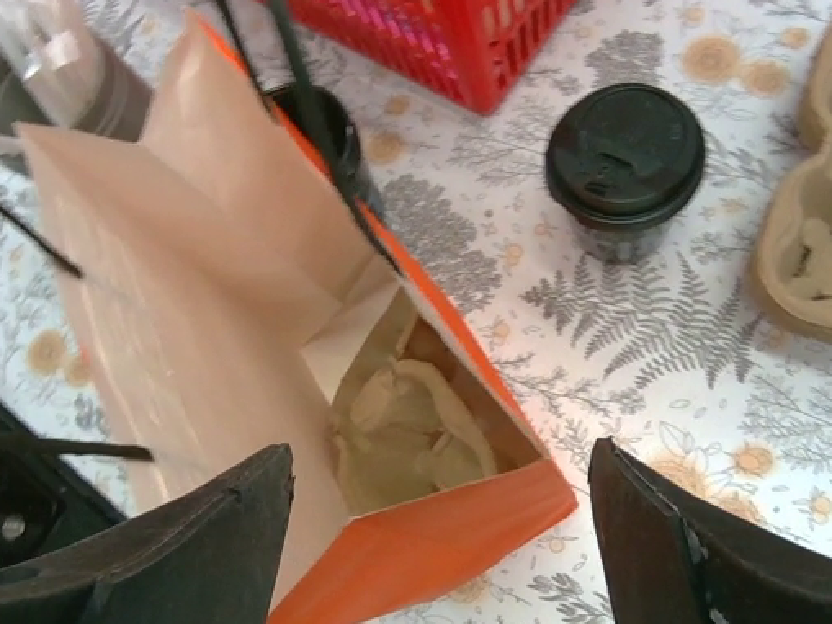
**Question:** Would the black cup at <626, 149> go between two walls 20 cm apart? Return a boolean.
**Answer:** true

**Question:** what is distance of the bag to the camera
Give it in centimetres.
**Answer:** ~34.9 cm

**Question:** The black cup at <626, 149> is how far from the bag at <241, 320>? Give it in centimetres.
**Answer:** ~23.2 cm

